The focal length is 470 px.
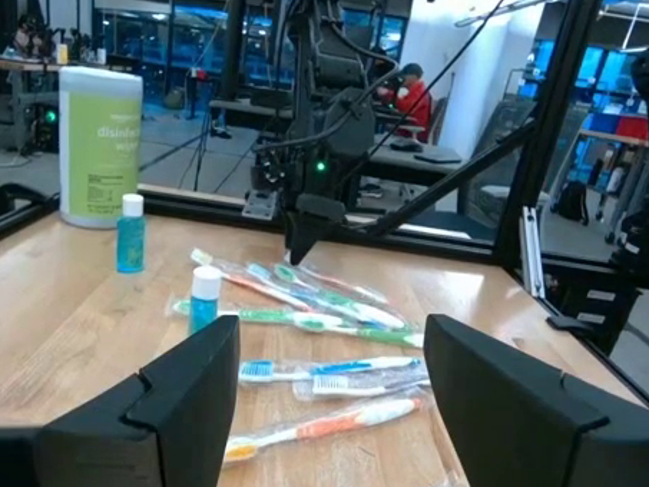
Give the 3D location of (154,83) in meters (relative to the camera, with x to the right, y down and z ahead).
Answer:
(-1.771, -1.658, 4.698)

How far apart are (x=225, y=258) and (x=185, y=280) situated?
0.297ft

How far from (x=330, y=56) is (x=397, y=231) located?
1.048ft

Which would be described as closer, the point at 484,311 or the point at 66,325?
the point at 66,325

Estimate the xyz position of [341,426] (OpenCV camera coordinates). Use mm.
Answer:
(12, 138, 350)

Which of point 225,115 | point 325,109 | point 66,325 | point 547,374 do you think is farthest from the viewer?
point 225,115

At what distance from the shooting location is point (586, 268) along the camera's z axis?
794mm

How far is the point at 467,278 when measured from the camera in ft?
2.321

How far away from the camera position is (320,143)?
1.753 ft

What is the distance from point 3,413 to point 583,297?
82.3 cm

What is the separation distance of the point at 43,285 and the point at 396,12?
5.042 m

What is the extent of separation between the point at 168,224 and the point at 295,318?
0.320 m

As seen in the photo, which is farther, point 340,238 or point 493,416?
point 340,238

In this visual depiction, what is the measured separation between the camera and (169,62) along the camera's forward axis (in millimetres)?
4650

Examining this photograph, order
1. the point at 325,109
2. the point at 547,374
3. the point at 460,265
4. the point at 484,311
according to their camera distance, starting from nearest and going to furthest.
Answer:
the point at 547,374, the point at 325,109, the point at 484,311, the point at 460,265

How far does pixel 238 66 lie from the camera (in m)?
1.326

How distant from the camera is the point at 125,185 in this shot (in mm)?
638

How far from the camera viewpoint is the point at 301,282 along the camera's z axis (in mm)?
584

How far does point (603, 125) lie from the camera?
4.047 metres

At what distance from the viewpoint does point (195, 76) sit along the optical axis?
14.801 feet

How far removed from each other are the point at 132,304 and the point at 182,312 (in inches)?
2.08

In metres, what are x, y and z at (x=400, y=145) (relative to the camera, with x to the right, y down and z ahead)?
(0.241, -0.315, 1.521)

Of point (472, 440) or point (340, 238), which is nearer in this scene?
point (472, 440)
